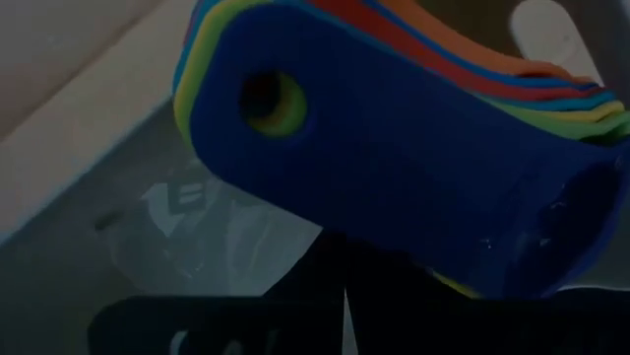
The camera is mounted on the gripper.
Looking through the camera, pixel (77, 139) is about 14.4 cm away.
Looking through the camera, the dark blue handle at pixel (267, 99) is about 5.8 cm away.
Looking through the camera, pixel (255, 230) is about 16.6 cm away.
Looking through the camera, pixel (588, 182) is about 8.7 cm away.
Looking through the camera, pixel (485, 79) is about 7.5 cm away.
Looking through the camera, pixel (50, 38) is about 13.4 cm away.
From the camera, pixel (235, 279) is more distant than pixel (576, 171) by 8.9 cm.
